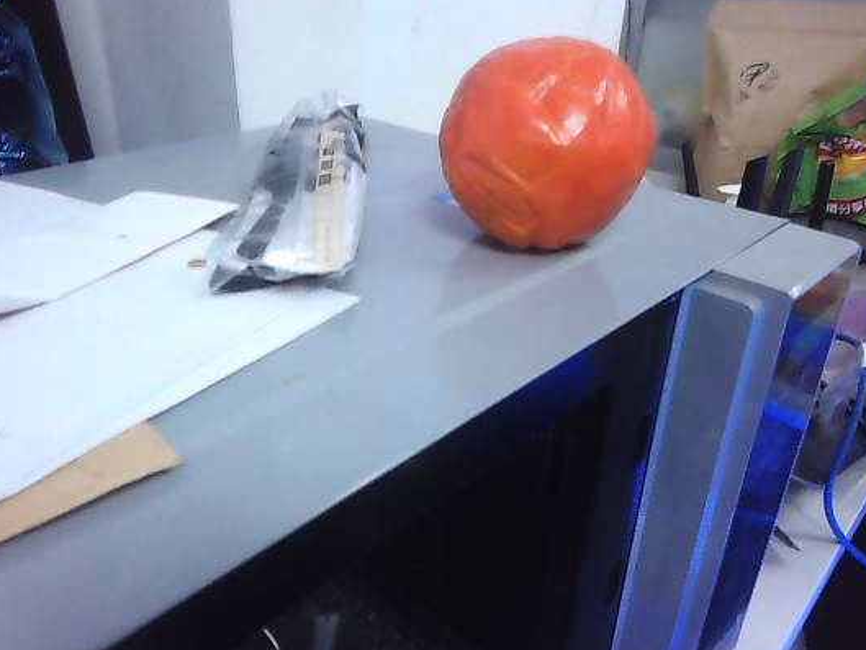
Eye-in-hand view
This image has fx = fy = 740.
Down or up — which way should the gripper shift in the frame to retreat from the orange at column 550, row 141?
Down.
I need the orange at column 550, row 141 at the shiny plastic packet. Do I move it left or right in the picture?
Left.
